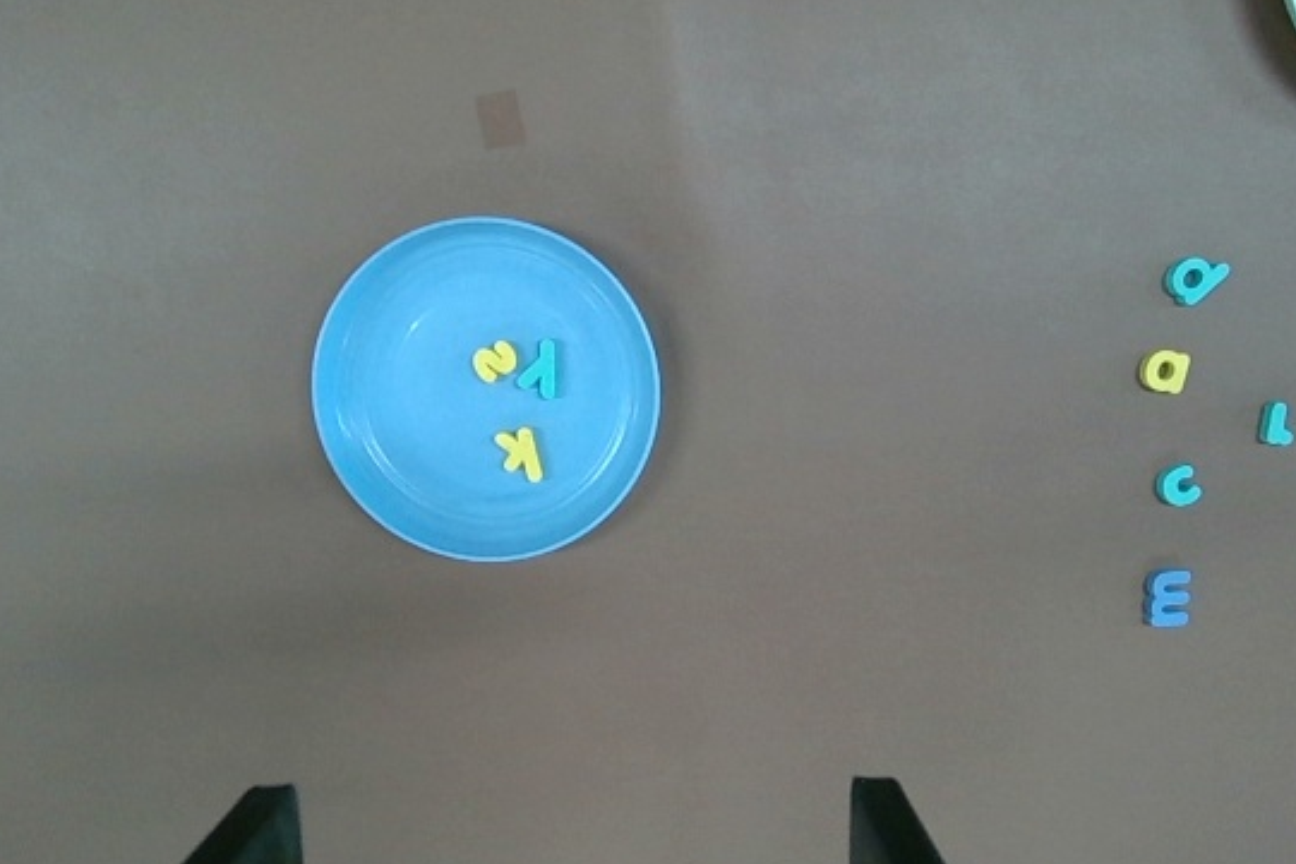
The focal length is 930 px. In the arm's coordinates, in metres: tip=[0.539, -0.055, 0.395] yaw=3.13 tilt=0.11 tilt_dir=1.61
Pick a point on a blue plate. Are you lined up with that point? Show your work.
Blue plate: pixel (409, 418)
Spot straight below the gripper: (617, 423)
Gap right in the picture ≈ -0.123 m
Gap up in the picture ≈ 0.005 m
Picture right, in the arm's axes = (cos(yaw), sin(yaw)) = (cos(3.13), sin(3.13)) = (-1.000, 0.012)
Picture up, in the arm's axes = (-sin(yaw), cos(yaw)) = (-0.012, -1.000)
Move = gap right · picture right + gap up · picture up = -0.123 · (-1.000, 0.012) + 0.005 · (-0.012, -1.000) = (0.123, -0.006) m
New position = tip + move = (0.539, -0.055) + (0.123, -0.006) = (0.662, -0.061) m
Distance to move = √(0.123² + (-0.006)²) = 0.123 m
Lined up (within 0.02 m)? 0.123 ≥ 0.02, so no
